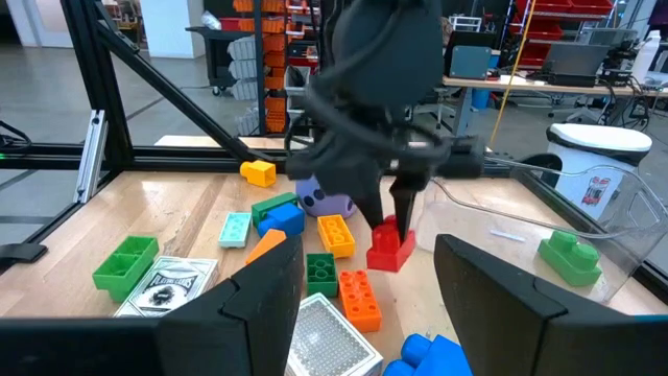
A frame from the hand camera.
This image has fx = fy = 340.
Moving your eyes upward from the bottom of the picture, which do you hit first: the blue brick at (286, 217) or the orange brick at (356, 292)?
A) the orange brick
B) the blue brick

A

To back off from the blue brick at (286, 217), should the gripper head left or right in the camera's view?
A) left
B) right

B

